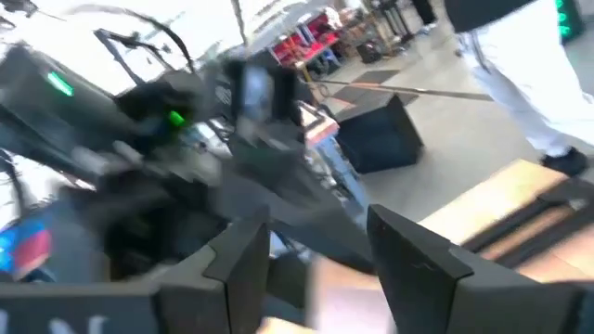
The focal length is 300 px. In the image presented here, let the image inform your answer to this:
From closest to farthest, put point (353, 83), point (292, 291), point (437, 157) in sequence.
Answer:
1. point (292, 291)
2. point (437, 157)
3. point (353, 83)

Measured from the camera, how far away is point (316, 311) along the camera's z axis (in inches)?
5.05

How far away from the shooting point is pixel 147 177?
156 mm

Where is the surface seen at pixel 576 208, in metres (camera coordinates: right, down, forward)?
(0.412, 0.061, 0.430)

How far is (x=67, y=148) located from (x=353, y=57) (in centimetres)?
494.6

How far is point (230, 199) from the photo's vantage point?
0.140 meters

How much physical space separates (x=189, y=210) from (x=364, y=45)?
476.6cm

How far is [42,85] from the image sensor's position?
155 millimetres

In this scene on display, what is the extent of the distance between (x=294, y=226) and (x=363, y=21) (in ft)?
15.760

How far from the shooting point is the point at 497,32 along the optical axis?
3.005 feet

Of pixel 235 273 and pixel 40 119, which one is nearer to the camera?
pixel 235 273

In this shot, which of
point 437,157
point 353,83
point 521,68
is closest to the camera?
point 521,68

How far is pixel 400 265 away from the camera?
85 mm

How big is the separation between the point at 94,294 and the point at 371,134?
227.3 cm

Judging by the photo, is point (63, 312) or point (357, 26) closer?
point (63, 312)

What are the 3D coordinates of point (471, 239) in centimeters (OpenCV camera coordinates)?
(29.7, 12.3, 49.4)

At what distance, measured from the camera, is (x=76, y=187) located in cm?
13.3

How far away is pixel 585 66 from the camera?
185.2cm

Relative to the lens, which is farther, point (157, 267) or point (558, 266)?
point (558, 266)

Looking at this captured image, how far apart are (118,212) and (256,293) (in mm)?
97

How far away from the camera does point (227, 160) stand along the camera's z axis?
0.141 metres

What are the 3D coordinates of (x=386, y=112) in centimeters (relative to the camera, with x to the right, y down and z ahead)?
(64.7, -36.6, 205.8)

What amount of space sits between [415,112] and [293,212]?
2949 millimetres
